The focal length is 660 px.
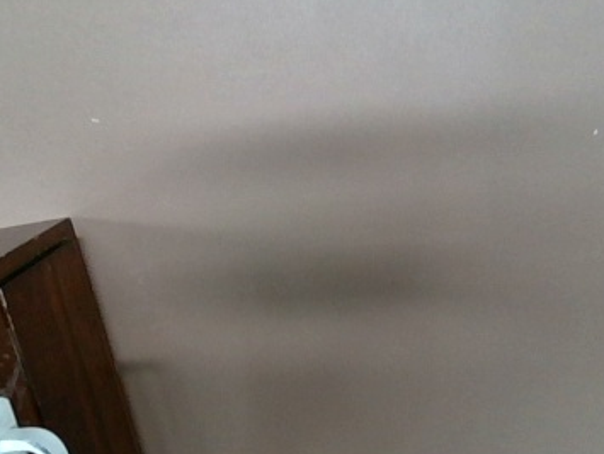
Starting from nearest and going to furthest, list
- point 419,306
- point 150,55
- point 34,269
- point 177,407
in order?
point 34,269 < point 150,55 < point 419,306 < point 177,407

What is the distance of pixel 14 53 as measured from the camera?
1.485 feet

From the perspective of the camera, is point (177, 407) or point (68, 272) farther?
point (177, 407)

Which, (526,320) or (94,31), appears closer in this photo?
(94,31)

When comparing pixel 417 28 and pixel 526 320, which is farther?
pixel 526 320

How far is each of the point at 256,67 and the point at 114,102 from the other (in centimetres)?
10.2

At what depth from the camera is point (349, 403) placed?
50.5 cm

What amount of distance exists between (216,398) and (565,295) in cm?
27.0

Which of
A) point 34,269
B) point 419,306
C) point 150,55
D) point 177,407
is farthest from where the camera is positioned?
point 177,407

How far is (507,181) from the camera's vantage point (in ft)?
1.463

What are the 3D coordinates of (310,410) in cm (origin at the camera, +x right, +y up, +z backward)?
(0.6, -14.4, -51.0)

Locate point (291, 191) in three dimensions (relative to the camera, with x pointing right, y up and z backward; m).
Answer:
(-0.008, 0.024, -0.462)

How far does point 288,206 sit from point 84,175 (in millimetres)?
150

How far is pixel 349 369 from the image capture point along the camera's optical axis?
19.55 inches

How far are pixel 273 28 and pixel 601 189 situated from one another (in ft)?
0.780

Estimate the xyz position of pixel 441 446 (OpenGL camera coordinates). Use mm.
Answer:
(107, -170, -507)

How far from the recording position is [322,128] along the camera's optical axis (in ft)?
1.468

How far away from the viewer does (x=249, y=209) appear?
0.468 meters

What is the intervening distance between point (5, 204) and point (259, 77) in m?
0.216

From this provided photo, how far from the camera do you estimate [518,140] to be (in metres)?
0.438

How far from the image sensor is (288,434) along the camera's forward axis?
0.518m

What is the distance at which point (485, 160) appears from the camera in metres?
0.443

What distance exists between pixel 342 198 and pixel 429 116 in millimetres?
78
